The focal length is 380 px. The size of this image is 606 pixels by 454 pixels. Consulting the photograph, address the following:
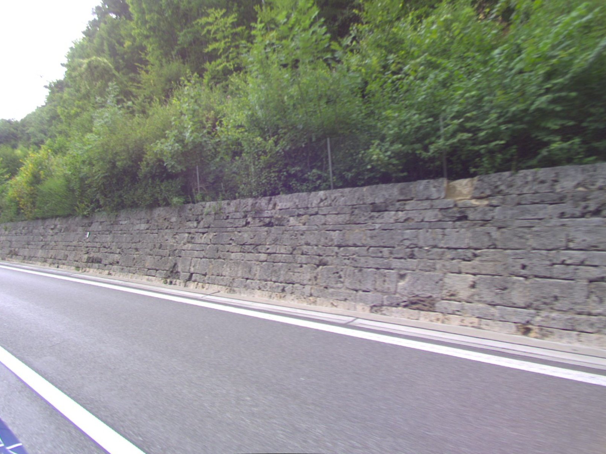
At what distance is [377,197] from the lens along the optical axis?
700 centimetres

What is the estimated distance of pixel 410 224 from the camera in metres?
6.54

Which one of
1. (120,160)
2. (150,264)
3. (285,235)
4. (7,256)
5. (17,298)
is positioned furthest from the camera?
(7,256)

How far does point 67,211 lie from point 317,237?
46.4 feet

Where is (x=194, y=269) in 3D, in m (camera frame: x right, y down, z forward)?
(-2.86, 1.09, 9.77)

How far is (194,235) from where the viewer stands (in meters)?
10.3

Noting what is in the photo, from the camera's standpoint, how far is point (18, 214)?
2175 cm

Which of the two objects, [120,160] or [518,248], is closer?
[518,248]

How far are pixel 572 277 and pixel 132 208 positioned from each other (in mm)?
13428

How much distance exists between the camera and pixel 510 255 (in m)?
5.48

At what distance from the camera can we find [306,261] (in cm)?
765

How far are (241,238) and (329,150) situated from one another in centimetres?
290

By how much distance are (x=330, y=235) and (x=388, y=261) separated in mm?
1335

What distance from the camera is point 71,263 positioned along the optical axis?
49.4ft

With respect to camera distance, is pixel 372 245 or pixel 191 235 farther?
pixel 191 235

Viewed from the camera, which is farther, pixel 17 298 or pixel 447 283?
pixel 17 298

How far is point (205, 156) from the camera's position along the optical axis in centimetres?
1351

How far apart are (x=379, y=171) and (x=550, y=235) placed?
3679 millimetres

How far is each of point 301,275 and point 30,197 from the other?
19309 mm

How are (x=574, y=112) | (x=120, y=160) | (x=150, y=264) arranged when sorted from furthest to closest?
(x=120, y=160), (x=150, y=264), (x=574, y=112)

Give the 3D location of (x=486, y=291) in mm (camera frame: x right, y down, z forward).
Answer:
(2600, 888, 5510)

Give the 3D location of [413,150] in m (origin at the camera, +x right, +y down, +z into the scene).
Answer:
(2.01, -1.35, 6.99)

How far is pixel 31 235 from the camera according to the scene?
19.4m
